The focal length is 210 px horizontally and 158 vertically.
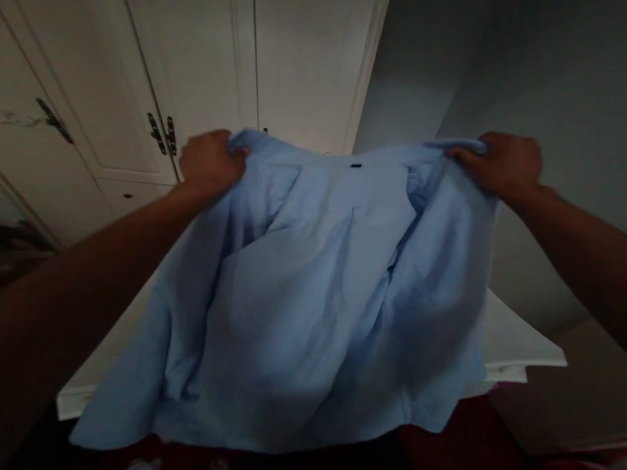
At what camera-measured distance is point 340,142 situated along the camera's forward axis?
1.054 meters

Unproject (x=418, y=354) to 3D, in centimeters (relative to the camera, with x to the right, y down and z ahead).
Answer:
(17.3, 26.0, 34.1)

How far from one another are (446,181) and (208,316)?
454 millimetres

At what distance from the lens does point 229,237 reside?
33.0 cm

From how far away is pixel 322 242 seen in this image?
1.058 feet

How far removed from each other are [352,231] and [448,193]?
0.172 metres

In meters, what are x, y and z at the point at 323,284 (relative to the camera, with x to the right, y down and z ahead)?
(0.017, 0.101, 0.328)

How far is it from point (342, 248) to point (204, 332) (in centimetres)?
26.1

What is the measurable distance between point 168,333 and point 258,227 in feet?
0.794

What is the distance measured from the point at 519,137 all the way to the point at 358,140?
957 mm

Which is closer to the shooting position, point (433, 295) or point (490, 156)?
point (490, 156)

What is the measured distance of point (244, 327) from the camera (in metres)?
0.326

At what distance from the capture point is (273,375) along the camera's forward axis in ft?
1.112

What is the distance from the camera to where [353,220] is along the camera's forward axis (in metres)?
0.325

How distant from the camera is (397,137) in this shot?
1237 mm

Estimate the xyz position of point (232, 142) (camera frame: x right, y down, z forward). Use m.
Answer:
(-0.118, -0.182, 0.322)

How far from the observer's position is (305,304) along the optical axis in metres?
0.325

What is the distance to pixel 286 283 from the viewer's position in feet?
1.048

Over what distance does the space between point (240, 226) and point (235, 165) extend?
0.382ft
